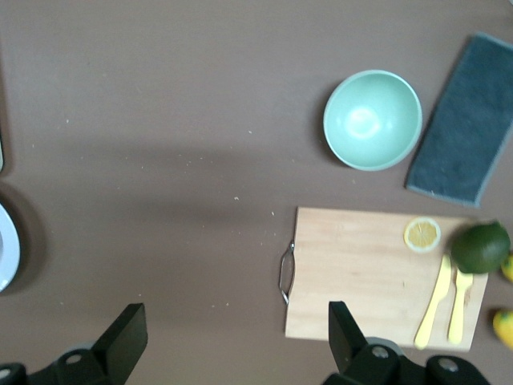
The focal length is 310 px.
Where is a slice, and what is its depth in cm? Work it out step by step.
Pixel: (422, 234)
Edges: (404, 234), (440, 234)
Size in the image = 440 − 404 = 36 px
Real size ≈ 5.9 cm
Depth = focal length × real size ÷ size in the image = 310 × 5.9 ÷ 36 = 50.8 cm
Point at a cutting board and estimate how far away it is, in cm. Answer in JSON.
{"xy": [353, 258], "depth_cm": 51.3}
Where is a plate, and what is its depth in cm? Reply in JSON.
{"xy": [10, 241], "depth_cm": 49.7}
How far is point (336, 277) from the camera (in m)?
0.522
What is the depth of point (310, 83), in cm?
46.6
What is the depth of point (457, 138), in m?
0.476
